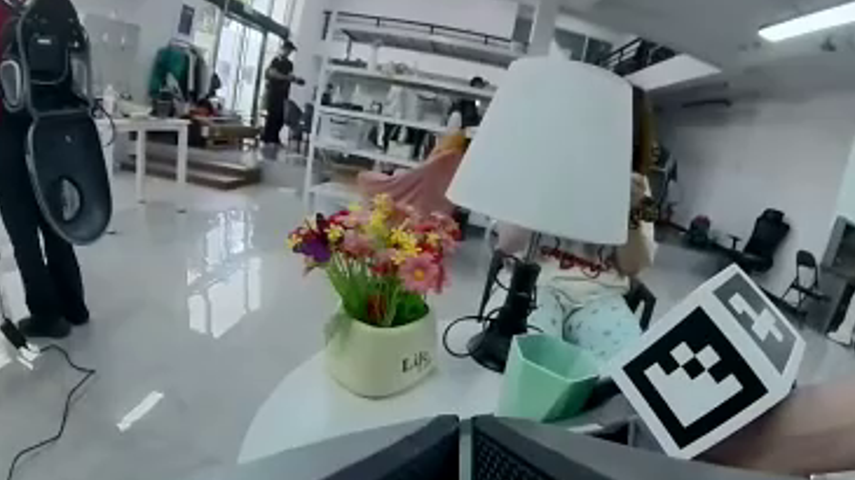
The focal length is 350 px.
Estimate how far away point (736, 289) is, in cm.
16.0
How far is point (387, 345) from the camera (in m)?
0.33
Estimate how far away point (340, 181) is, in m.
3.57
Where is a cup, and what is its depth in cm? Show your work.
Location: (551, 378)
Edge pixels: (505, 371), (595, 387)
Size in the image = sqrt((595 - 505)**2 + (387 - 371)**2) = 91 px
Real size ~ 6.5 cm
Depth = focal length * real size / size in the image = 350 * 6.5 / 91 = 25.0 cm
